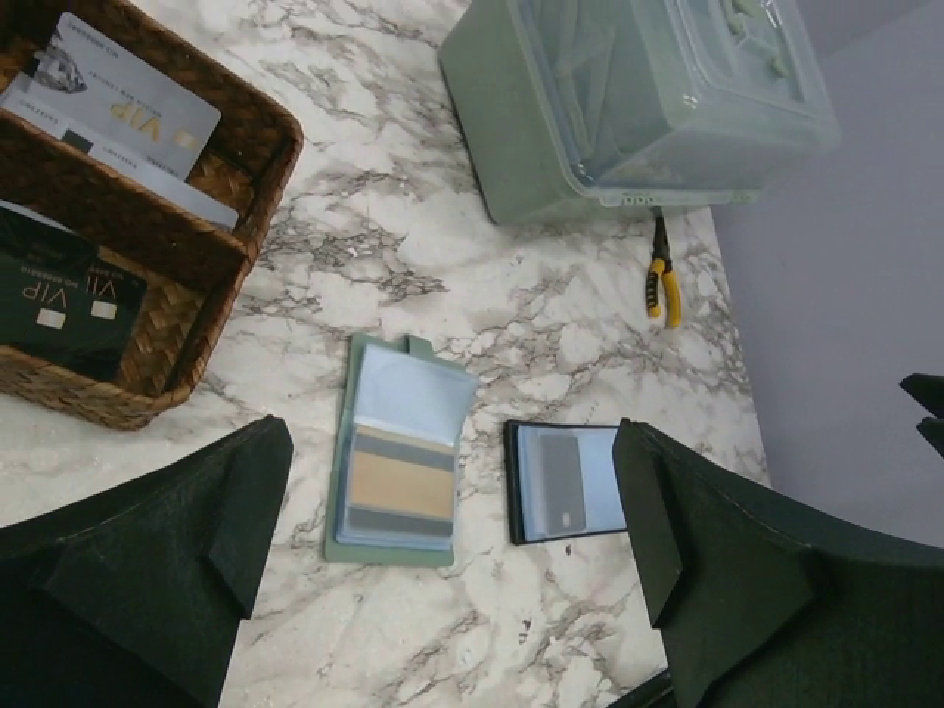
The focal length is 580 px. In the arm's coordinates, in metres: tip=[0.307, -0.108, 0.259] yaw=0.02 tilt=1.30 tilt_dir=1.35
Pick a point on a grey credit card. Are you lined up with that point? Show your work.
Grey credit card: at (558, 449)
Going straight down, the gripper lands at: (184, 504)
Offset right in the picture ≈ 0.304 m
Offset up in the picture ≈ 0.066 m
Picture right, in the arm's axes = (cos(yaw), sin(yaw)) = (cos(0.02), sin(0.02)) = (1.000, 0.020)
Picture up, in the arm's axes = (-sin(yaw), cos(yaw)) = (-0.020, 1.000)
Move = offset right * picture right + offset up * picture up = 0.304 * (1.000, 0.020) + 0.066 * (-0.020, 1.000) = (0.303, 0.072) m
Target = tip + move = (0.307, -0.108) + (0.303, 0.072) = (0.610, -0.036) m
Length of the move = sqrt(0.303^2 + 0.072^2) = 0.311 m
Lined up (within 0.02 m)? 0.311 >= 0.02, so no
